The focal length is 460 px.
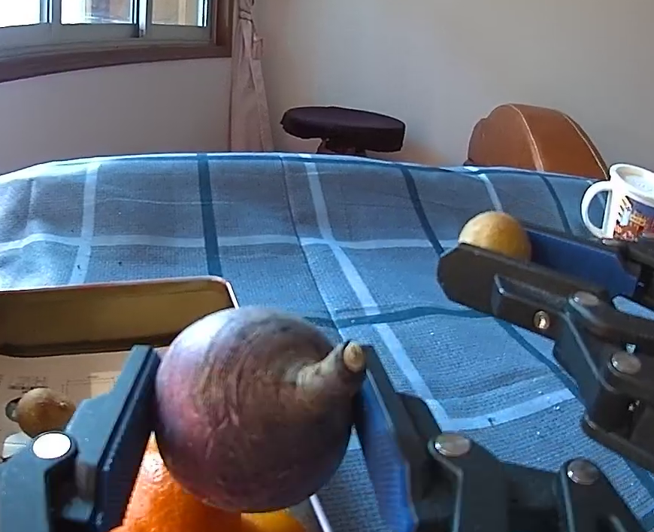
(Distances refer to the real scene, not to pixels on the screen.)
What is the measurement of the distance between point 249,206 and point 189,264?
0.276 ft

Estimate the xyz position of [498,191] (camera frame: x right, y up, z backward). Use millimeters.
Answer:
(199, 82, -499)

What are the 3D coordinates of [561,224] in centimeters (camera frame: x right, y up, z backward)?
(28.9, 4.5, -50.9)

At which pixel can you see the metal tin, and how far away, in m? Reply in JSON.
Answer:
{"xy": [101, 308], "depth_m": 0.234}

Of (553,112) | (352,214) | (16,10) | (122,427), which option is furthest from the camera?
(553,112)

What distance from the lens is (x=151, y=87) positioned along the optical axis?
64.13 inches

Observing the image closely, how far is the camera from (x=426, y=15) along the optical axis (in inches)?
86.81

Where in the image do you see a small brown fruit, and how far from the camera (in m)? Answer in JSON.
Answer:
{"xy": [44, 408], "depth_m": 0.170}

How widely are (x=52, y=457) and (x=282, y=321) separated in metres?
0.06

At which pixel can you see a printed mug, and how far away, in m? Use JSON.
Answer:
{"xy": [634, 214], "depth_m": 0.443}

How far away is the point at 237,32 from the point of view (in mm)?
2175

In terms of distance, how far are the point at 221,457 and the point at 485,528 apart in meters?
0.05

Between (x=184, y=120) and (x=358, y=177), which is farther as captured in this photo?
(x=184, y=120)

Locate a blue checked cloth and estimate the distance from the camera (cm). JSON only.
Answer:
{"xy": [304, 237], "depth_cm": 40.0}

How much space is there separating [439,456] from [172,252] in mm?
312

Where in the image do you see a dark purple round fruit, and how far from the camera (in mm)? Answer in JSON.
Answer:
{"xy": [251, 410], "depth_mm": 88}

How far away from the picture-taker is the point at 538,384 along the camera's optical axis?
26.8 cm

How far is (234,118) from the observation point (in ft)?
7.77

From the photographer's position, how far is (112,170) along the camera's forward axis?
38.0 cm

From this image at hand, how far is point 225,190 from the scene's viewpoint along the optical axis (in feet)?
1.32

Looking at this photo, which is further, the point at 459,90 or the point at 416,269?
the point at 459,90

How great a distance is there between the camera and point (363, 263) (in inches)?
14.96
